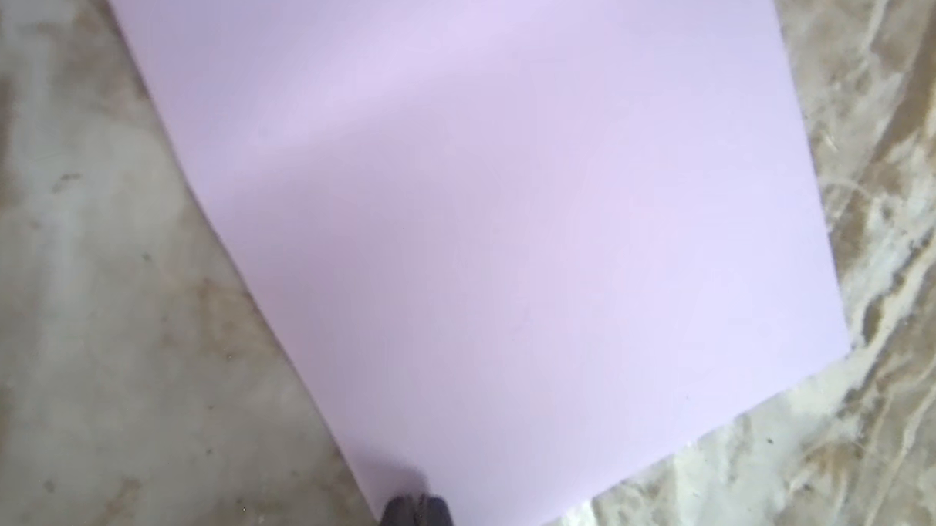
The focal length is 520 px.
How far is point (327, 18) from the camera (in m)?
0.078
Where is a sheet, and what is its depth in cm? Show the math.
Position in the image: (453, 111)
Opposite edges: (212, 226), (778, 25)
Span in the image = √((778 − 212)² + (226 − 25)²) = 601 px
Real span ≈ 10.2 cm
Depth = focal length × real span / span in the image = 520 × 10.2 / 601 = 8.8 cm
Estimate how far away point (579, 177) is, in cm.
9.1
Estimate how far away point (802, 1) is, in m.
0.092
